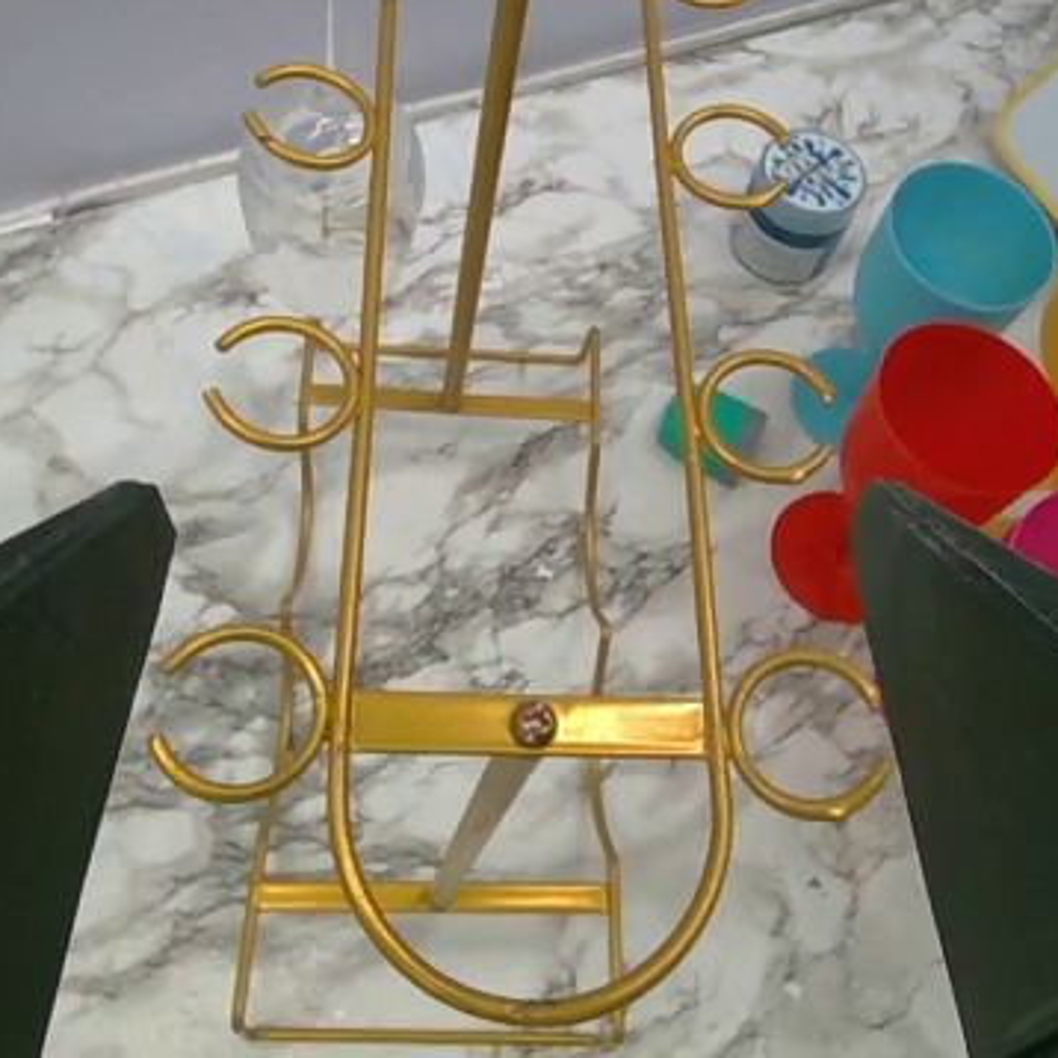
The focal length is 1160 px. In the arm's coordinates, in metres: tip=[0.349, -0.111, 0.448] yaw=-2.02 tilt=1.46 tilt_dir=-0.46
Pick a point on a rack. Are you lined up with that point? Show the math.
Rack: at (359, 719)
Going straight down, the gripper lands at: (466, 726)
Error right in the picture ≈ -0.021 m
Error up in the picture ≈ 0.000 m
Picture right, in the arm's axes = (cos(yaw), sin(yaw)) = (cos(-2.02), sin(-2.02)) = (-0.434, -0.901)
Picture up, in the arm's axes = (-sin(yaw), cos(yaw)) = (0.901, -0.434)
Move = error right * picture right + error up * picture up = -0.021 * (-0.434, -0.901) + 0.000 * (0.901, -0.434) = (0.009, 0.019) m
Target = tip + move = (0.349, -0.111) + (0.009, 0.019) = (0.358, -0.092) m
Distance to move = sqrt(0.009^2 + 0.019^2) = 0.021 m
Lined up (within 0.02 m)? 0.021 >= 0.02, so no
